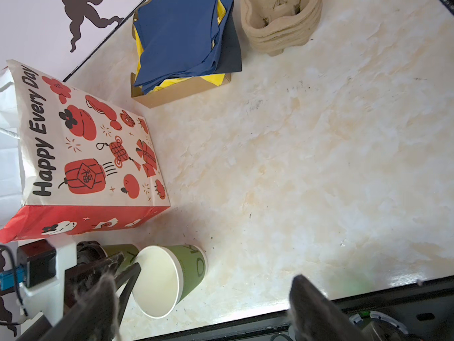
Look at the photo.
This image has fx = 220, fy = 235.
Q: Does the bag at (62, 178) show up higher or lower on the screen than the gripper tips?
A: In the picture, the bag at (62, 178) appears higher than the gripper tips.
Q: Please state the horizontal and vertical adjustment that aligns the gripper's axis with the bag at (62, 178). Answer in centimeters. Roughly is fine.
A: The gripper should go 16 cm left and 5 cm down.
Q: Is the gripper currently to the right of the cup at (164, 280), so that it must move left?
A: yes
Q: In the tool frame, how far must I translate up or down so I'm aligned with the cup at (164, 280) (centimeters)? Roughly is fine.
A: It's 20 cm down.
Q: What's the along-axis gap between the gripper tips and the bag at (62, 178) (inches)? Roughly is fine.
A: Roughly 7 in ahead of the tips.
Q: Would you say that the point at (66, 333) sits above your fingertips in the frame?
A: No.
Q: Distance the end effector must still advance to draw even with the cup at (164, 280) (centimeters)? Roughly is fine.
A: 16 cm along the approach axis.
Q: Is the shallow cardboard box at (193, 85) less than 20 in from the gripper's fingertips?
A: yes
